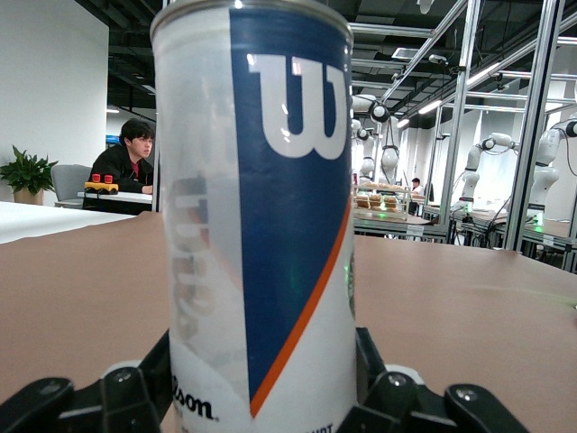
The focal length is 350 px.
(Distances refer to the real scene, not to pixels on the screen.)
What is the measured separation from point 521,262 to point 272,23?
1.02 meters

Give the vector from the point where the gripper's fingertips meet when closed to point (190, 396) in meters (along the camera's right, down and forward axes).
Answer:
(-0.023, -0.004, -0.049)

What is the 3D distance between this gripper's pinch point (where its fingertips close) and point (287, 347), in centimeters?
6.0

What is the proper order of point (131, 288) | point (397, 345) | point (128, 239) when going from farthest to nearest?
point (128, 239) → point (131, 288) → point (397, 345)

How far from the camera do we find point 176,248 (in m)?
0.12

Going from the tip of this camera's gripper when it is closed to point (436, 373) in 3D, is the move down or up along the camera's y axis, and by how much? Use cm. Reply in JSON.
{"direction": "down", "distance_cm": 7.7}

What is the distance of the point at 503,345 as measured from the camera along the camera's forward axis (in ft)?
1.27

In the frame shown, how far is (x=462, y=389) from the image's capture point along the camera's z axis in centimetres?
10.5

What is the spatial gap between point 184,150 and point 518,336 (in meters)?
0.47

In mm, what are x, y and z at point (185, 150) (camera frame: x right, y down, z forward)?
(-33, -22, 109)

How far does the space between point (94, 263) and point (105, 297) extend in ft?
0.53

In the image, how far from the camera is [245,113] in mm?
102

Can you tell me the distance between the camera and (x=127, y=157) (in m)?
2.43

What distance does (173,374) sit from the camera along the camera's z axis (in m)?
0.12

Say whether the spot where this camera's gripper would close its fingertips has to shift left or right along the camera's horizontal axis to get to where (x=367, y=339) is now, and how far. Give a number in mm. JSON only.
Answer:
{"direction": "right", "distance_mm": 41}

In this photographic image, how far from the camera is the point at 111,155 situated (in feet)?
7.67

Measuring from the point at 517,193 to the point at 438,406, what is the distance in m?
1.20

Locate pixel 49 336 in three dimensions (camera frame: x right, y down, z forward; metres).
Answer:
(-0.222, 0.107, 0.317)

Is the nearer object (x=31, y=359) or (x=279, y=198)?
(x=279, y=198)

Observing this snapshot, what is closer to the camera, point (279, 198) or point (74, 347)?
point (279, 198)

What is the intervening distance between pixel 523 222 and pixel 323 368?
1.22 m

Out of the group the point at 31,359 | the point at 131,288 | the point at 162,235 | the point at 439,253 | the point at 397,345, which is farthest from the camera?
the point at 439,253

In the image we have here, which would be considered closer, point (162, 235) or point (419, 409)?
point (419, 409)

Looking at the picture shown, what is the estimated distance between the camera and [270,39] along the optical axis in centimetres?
10.1

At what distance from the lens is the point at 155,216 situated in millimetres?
1133

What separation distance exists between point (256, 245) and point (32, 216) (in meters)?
1.11

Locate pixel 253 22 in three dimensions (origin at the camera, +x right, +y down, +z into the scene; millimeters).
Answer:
(-11, -57, 100)
